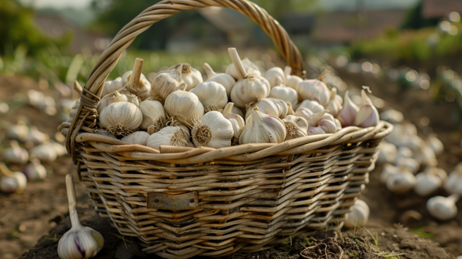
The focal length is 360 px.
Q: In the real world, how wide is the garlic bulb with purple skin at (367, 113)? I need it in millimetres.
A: 29
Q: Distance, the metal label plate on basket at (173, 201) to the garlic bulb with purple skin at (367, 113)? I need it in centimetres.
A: 29.3
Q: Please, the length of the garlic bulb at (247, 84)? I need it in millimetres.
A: 76
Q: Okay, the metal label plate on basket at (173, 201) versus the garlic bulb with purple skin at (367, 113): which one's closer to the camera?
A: metal label plate on basket
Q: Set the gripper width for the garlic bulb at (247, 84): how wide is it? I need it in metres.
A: 0.045
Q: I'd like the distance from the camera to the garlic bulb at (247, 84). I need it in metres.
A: 0.458
